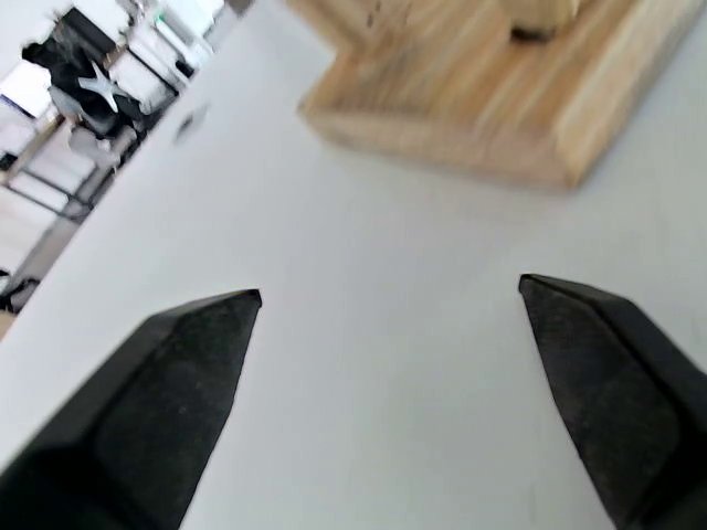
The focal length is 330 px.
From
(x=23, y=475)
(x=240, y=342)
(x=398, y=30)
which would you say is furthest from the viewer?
(x=398, y=30)

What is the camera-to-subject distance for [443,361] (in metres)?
0.11

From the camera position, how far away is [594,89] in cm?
10.3

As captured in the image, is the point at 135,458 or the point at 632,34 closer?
the point at 135,458

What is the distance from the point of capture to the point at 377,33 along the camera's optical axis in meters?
0.22

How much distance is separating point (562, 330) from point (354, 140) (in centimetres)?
17.1

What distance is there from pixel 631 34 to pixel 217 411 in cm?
16.2

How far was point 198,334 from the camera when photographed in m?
0.07

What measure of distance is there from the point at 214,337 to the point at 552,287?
8.2 centimetres

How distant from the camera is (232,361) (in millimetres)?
85

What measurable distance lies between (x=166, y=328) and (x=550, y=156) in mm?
118

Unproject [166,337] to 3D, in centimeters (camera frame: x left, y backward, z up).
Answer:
(3.7, -6.1, -1.0)

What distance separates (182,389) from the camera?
0.212 ft

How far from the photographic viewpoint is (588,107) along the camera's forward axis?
0.10 meters

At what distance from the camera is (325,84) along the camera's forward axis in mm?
226

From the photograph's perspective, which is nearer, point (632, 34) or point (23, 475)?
point (23, 475)

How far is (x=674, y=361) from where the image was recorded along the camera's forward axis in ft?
0.18

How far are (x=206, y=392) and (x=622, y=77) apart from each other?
0.15 metres

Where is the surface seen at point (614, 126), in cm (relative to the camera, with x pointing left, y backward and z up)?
(-8.3, -11.3, 5.3)

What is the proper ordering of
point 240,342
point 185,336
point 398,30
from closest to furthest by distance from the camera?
1. point 185,336
2. point 240,342
3. point 398,30

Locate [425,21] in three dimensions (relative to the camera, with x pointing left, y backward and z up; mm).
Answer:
(-34, -202, 157)

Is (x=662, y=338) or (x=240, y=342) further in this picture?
(x=240, y=342)

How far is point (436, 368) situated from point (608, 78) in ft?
0.35
